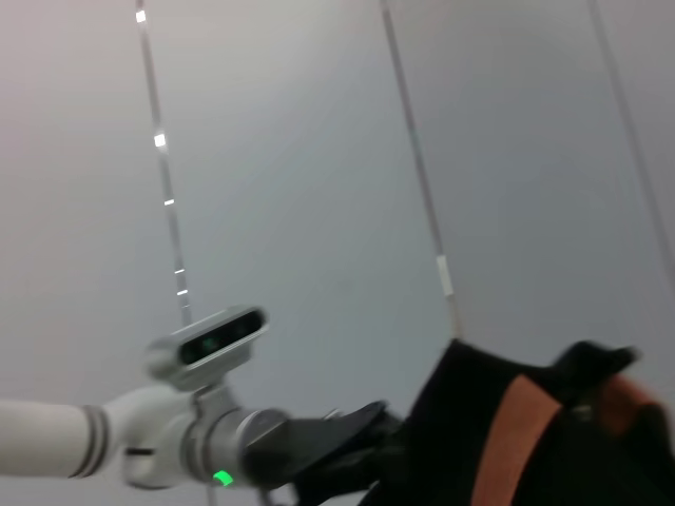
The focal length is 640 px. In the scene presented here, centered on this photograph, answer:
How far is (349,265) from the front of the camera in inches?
37.90

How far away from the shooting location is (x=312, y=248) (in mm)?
952

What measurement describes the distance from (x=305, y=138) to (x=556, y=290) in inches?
17.14

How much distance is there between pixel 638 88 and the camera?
2.275 ft

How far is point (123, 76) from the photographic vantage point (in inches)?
36.46

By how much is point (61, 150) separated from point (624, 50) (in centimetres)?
71.7

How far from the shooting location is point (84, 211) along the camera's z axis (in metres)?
0.870

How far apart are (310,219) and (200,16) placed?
13.99 inches

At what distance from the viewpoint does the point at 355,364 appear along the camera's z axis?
0.935 m

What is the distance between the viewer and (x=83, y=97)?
2.957 ft

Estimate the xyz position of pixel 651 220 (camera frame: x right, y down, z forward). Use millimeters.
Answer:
(328, -36, 689)

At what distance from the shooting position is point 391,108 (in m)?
1.031

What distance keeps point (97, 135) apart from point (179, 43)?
192 mm

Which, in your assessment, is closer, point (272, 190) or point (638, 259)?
point (638, 259)

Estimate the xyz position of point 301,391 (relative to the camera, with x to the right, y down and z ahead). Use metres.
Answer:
(-0.061, 0.194, 0.903)

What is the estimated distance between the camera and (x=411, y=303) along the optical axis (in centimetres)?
97.8

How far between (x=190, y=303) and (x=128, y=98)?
0.308m

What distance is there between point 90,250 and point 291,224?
27.9 centimetres

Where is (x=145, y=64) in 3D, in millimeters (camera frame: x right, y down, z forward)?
(-291, -277, 940)

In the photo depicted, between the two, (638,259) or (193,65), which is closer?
(638,259)

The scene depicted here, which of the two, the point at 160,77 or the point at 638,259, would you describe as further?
the point at 160,77
